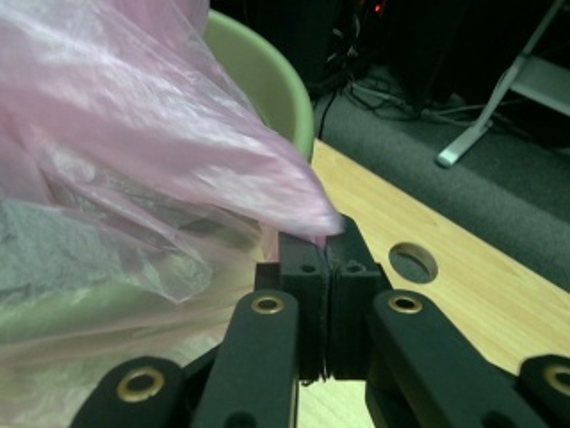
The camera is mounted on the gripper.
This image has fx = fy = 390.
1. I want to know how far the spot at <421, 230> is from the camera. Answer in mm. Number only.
409
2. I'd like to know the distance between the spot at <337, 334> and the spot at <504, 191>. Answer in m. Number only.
1.701
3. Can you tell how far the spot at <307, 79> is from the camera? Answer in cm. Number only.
163.5
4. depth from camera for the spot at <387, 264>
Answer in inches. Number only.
14.6
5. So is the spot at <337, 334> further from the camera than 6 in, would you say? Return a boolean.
false
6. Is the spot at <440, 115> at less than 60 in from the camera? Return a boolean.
false
